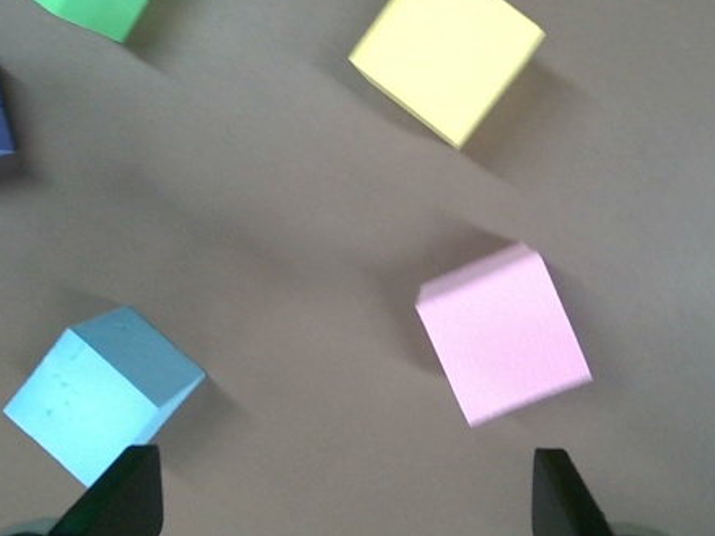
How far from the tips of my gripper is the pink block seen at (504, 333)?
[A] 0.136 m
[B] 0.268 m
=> [A]
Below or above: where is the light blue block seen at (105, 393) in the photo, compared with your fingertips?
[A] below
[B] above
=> [B]
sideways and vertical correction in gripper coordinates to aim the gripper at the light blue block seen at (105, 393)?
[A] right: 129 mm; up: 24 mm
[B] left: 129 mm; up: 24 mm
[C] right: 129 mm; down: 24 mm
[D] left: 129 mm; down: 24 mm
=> [D]
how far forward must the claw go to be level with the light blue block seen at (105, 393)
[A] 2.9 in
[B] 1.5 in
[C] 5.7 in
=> [C]
